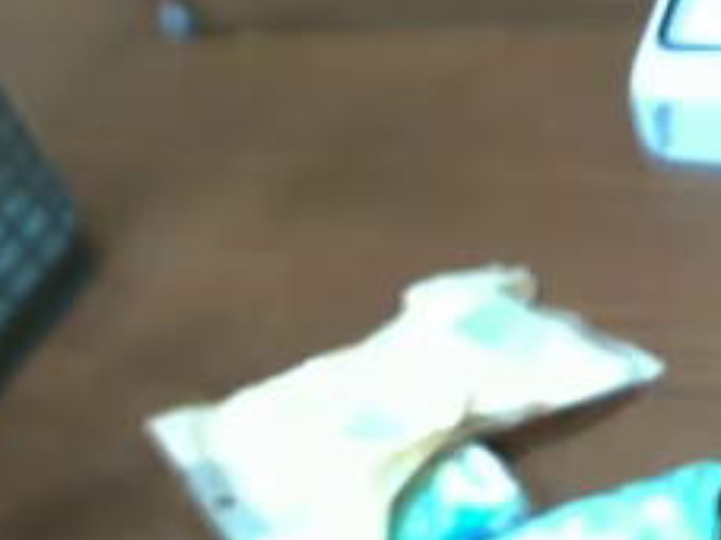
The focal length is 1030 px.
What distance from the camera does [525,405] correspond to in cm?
48.7

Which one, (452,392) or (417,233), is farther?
(417,233)

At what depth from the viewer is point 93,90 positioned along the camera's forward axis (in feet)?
3.62

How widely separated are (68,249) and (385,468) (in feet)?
1.37

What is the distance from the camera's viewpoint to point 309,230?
732 millimetres

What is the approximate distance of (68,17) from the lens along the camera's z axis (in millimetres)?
1137

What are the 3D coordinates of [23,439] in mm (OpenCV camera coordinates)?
(-234, 119, 714)

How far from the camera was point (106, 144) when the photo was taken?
99.8 centimetres

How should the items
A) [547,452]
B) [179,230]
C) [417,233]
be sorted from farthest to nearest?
[179,230]
[417,233]
[547,452]

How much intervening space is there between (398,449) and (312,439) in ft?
0.16

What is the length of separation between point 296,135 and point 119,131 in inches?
9.68

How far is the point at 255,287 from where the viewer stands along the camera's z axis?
0.71m

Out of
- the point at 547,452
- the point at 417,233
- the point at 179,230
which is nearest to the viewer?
the point at 547,452

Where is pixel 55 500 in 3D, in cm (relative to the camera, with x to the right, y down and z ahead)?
(-19.4, 14.7, 65.1)

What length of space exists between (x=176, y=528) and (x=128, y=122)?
53.2 centimetres

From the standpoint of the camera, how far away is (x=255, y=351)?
664 mm

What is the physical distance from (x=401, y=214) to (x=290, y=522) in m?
0.28

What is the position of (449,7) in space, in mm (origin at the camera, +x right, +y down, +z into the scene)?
(74, -216, 862)

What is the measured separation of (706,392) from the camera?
0.48m

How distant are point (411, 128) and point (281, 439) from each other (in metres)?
0.32

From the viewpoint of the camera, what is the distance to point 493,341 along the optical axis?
1.691 ft

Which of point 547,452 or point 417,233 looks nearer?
point 547,452
